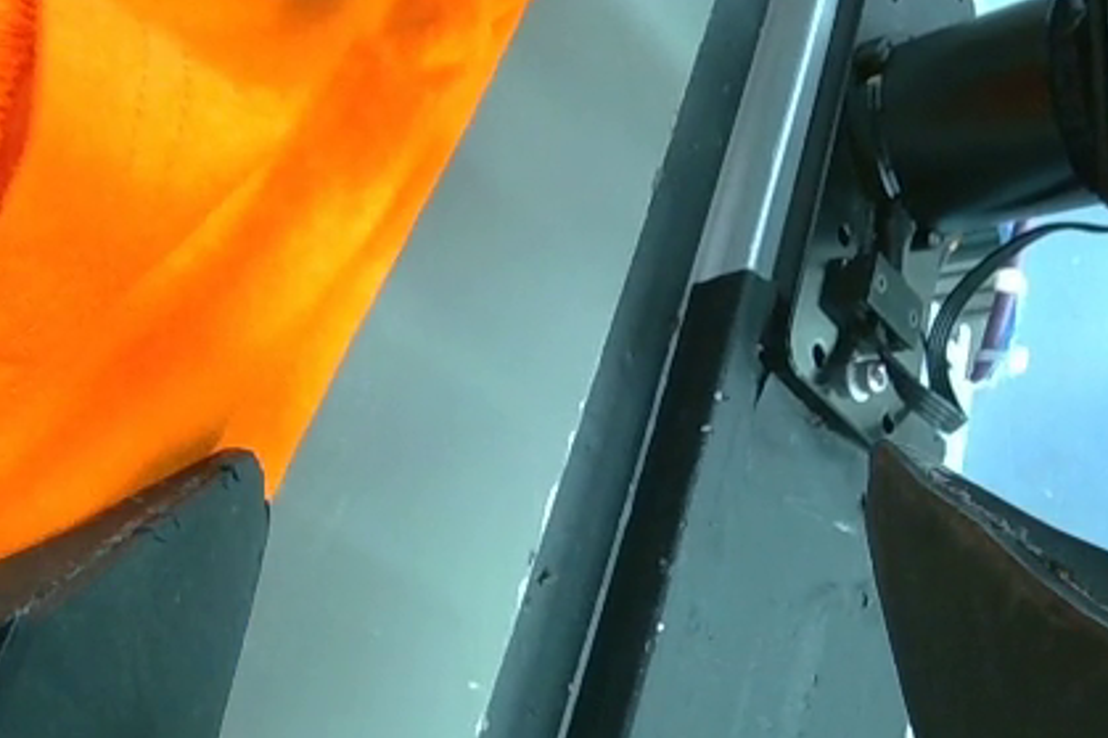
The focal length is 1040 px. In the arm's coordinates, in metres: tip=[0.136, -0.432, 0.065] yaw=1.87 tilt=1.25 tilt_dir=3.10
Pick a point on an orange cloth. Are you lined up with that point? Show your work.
Orange cloth: pixel (59, 202)
Going straight down, the gripper lands at: (357, 493)
Error right in the image ≈ -0.067 m
Error up in the image ≈ 0.028 m
Image right, in the arm's axes = (cos(yaw), sin(yaw)) = (cos(1.87), sin(1.87)) = (-0.295, 0.956)
Image up, in the arm's axes = (-sin(yaw), cos(yaw)) = (-0.956, -0.295)
Move = error right * image right + error up * image up = -0.067 * (-0.295, 0.956) + 0.028 * (-0.956, -0.295) = (-0.007, -0.072) m
Goal = tip + move = (0.136, -0.432) + (-0.007, -0.072) = (0.129, -0.504) m
Distance to move = sqrt((-0.007)^2 + (-0.072)^2) = 0.072 m
Lined up (within 0.02 m)? 0.072 >= 0.02, so no
